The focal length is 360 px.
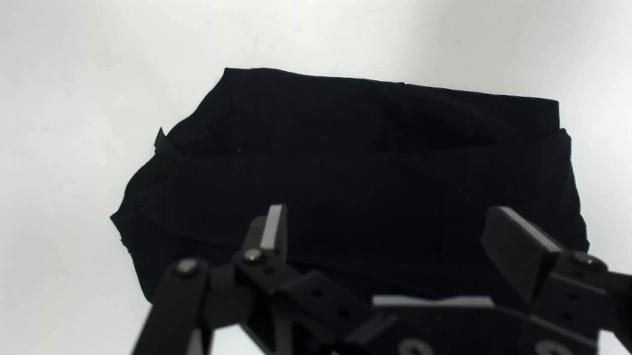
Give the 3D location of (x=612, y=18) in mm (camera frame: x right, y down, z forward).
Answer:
(253, -137, 311)

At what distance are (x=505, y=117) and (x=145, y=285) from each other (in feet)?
1.173

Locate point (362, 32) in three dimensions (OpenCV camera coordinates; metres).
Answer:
(0.043, -0.138, 0.343)

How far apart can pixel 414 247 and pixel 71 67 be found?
0.390 meters

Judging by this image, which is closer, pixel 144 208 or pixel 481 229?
pixel 481 229

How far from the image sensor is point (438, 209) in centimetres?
28.9

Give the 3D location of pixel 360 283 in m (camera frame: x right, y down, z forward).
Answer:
(0.035, 0.086, 0.294)

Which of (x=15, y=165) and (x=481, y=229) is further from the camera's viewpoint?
(x=15, y=165)

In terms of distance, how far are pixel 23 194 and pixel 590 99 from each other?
1.834 feet

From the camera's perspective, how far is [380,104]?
326 millimetres

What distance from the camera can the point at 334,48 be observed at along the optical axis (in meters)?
0.346

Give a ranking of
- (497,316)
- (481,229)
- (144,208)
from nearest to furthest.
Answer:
(497,316), (481,229), (144,208)

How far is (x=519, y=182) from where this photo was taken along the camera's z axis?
0.283 meters

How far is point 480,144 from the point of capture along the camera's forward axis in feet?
0.986

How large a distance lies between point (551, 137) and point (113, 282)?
16.73 inches

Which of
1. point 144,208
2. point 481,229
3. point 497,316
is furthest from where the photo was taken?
point 144,208

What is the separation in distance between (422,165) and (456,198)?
3.7 centimetres

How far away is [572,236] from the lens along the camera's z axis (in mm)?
283

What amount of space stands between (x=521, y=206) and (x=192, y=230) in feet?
0.898

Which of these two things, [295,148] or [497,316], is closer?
[497,316]

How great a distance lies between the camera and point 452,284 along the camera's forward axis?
286 mm

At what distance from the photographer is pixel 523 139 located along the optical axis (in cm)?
29.5

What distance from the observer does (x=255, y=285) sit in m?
0.105
